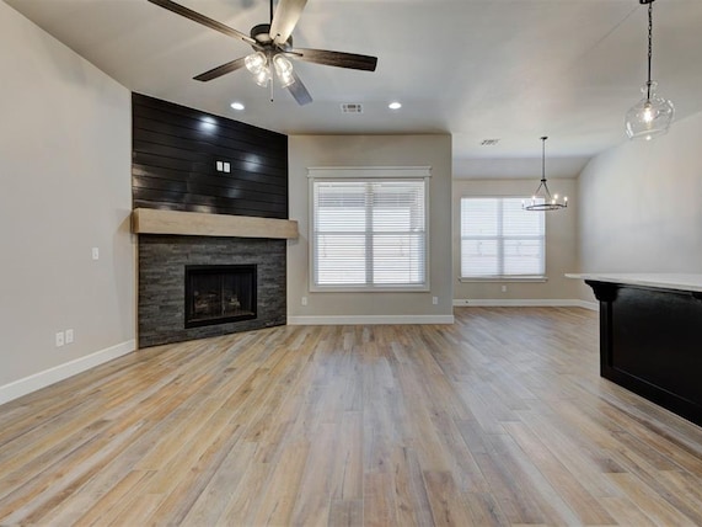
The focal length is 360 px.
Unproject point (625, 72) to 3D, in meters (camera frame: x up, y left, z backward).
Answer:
(2.03, -2.92, -3.66)

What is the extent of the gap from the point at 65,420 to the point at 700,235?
24.2 feet

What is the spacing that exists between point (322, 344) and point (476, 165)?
525 cm

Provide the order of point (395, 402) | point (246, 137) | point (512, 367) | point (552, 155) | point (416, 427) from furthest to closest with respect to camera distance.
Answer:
point (552, 155) > point (246, 137) > point (512, 367) > point (395, 402) > point (416, 427)

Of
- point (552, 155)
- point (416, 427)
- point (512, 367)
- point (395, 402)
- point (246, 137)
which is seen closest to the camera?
point (416, 427)

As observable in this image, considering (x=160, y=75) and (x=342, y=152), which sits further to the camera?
(x=342, y=152)

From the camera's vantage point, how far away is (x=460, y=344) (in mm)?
4412

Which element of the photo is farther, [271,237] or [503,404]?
[271,237]

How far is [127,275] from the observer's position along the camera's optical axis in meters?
4.17

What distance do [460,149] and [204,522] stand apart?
6.54m

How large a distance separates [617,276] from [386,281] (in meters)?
3.31

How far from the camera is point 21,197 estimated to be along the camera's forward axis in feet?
9.66

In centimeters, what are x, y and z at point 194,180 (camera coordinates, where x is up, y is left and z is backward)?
(109, 205, -476)

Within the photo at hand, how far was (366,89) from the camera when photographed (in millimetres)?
4057

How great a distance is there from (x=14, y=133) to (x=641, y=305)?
16.9 feet

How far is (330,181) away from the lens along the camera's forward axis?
576 centimetres

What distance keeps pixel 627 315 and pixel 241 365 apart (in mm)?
3565

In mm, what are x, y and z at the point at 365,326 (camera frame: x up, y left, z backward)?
(-982, -239, -5523)

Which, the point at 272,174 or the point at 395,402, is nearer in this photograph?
the point at 395,402

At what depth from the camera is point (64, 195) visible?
11.0 feet

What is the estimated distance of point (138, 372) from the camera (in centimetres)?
346

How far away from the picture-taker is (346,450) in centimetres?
203

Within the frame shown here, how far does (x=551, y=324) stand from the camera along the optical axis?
570cm
